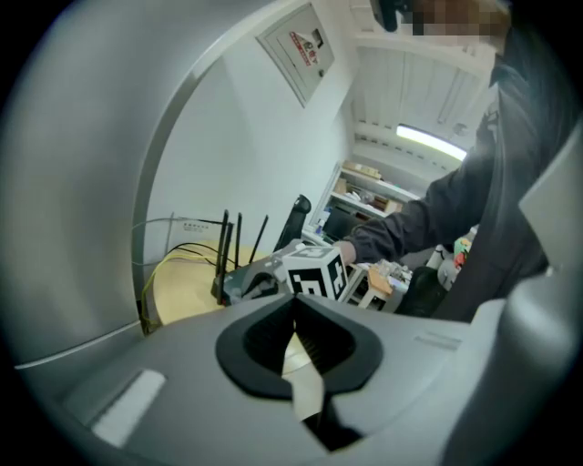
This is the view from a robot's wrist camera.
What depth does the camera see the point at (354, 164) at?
About 176.5 cm from the camera.

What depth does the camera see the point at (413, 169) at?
About 188.3 cm from the camera.

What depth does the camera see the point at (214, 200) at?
About 52.4 cm from the camera.

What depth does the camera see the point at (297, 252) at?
About 19.4 cm from the camera.

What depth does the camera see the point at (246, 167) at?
About 57.6 cm from the camera.

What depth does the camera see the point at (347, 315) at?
About 7.2 cm from the camera.

